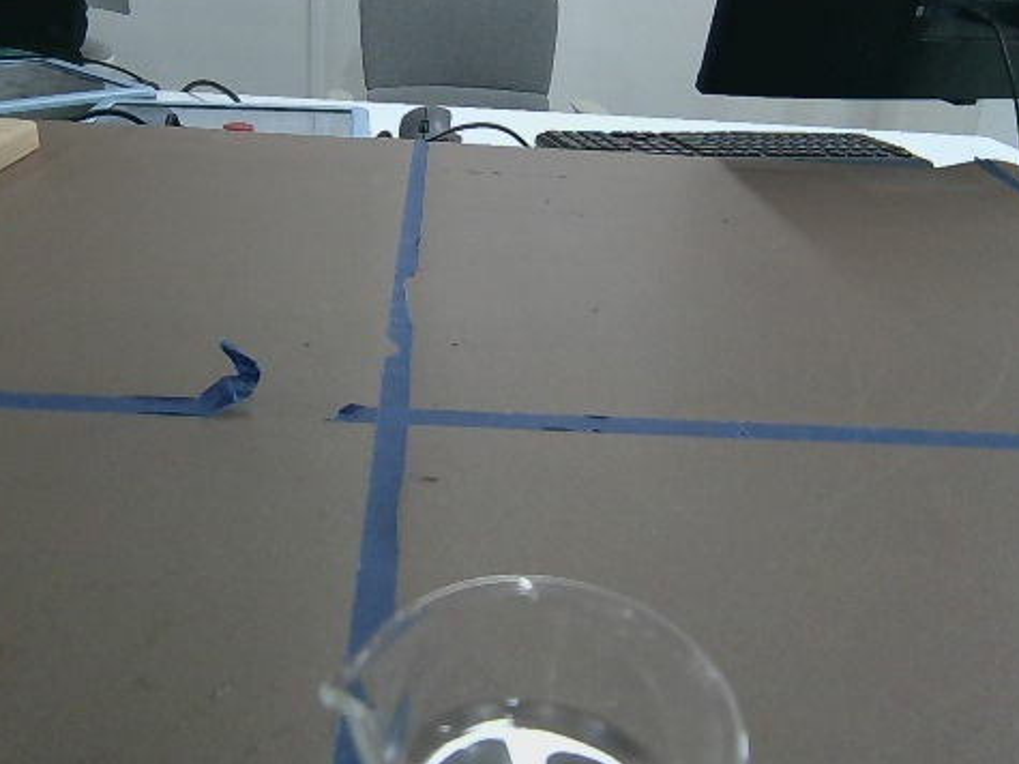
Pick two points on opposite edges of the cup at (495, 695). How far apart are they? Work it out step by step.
Physical size ≈ 8.8 cm
Edges: (322, 695), (732, 695)
Apparent size = 732 − 322 = 410 px
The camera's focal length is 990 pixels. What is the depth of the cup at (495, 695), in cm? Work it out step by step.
Distance from the camera = focal length × physical size ÷ apparent size = 990 × 8.8 ÷ 410 = 21.2 cm
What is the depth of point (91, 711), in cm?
19.9
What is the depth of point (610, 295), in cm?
43.7
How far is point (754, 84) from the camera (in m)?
0.76
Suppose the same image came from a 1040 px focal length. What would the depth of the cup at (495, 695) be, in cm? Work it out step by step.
Distance from the camera = focal length × physical size ÷ apparent size = 1040 × 8.8 ÷ 410 = 22.3 cm
